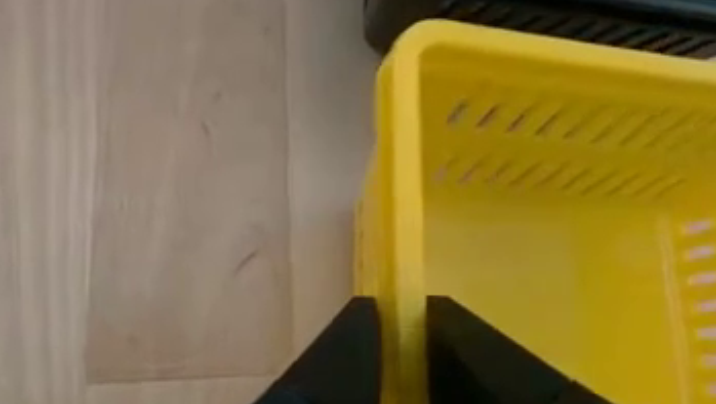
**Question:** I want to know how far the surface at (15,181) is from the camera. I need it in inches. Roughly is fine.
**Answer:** The z-distance from the camera to the surface at (15,181) is 6 in.

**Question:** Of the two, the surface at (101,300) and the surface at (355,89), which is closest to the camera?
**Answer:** Between the surface at (101,300) and the surface at (355,89), the one more in the foreground is the surface at (101,300).

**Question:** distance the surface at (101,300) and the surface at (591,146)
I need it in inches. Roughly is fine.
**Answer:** The distance separating the surface at (101,300) and the surface at (591,146) is roughly 5 in.

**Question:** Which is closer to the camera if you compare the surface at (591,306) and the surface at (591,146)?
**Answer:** Between the surface at (591,306) and the surface at (591,146), the one that comes first in depth is the surface at (591,146).

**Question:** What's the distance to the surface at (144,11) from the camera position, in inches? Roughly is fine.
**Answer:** The camera sees the surface at (144,11) at a depth of 7 in.

